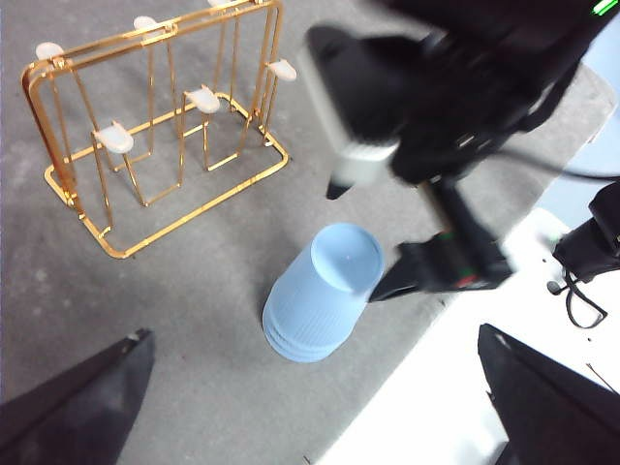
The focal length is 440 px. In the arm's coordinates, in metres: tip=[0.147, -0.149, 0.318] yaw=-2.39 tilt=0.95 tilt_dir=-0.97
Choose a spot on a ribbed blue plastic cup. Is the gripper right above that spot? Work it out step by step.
Ribbed blue plastic cup: pixel (317, 300)
Spot straight below the gripper: (244, 462)
Error right in the picture ≈ 0.038 m
Error up in the picture ≈ 0.095 m
Picture right, in the arm's axes = (cos(yaw), sin(yaw)) = (cos(-2.39), sin(-2.39)) = (-0.731, -0.683)
Picture up, in the arm's axes = (-sin(yaw), cos(yaw)) = (0.683, -0.731)
Move = error right × picture right + error up × picture up = 0.038 × (-0.731, -0.683) + 0.095 × (0.683, -0.731) = (0.037, -0.095) m
Target = tip + move = (0.147, -0.149) + (0.037, -0.095) = (0.184, -0.244) m
Distance to move = √(0.037² + (-0.095)²) = 0.102 m
Lined up (within 0.02 m)? 0.102 ≥ 0.02, so no
